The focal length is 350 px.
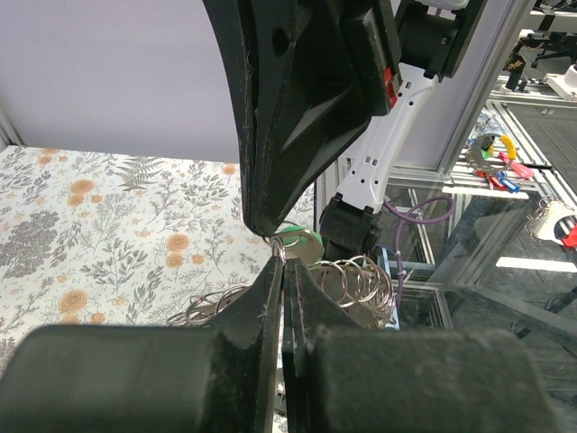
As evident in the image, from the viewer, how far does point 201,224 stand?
2.173 ft

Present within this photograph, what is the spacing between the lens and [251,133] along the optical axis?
0.149 m

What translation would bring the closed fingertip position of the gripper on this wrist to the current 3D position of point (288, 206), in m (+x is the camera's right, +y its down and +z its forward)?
(0.003, -0.026, 0.015)

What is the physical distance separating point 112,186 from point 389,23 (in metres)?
0.706

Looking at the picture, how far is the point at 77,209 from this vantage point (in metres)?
0.669

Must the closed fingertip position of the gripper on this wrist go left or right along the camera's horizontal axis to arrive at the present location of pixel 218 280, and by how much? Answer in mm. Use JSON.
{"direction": "left", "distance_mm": 115}

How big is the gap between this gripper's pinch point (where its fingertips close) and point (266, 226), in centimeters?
1.9

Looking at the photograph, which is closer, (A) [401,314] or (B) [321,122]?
(B) [321,122]

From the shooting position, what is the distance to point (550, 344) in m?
0.537

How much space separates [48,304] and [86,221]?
175 millimetres

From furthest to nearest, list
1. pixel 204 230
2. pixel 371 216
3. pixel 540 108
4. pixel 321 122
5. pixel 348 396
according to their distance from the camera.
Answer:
1. pixel 540 108
2. pixel 204 230
3. pixel 371 216
4. pixel 321 122
5. pixel 348 396

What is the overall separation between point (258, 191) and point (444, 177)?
30.01 inches

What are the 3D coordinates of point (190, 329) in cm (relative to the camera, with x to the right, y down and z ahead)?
(-0.9, 1.0, 3.3)

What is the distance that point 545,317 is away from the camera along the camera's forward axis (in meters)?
0.572

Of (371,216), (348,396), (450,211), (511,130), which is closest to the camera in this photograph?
(348,396)

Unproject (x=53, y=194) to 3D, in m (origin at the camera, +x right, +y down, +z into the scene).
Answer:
(-0.474, -0.054, 0.693)

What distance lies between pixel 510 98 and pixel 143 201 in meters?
1.141

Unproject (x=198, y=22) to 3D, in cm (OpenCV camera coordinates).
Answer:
(-16.9, -36.6, 63.8)

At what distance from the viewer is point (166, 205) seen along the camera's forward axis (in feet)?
2.270

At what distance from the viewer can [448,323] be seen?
552 millimetres

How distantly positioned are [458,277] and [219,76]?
1.958ft

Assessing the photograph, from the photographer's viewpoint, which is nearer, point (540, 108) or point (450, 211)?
point (450, 211)

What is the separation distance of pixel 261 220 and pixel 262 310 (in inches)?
2.81

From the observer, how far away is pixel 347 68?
150 millimetres

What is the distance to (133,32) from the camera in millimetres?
658

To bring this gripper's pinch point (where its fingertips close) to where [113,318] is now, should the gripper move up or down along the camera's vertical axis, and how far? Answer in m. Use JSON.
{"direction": "down", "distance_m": 0.127}
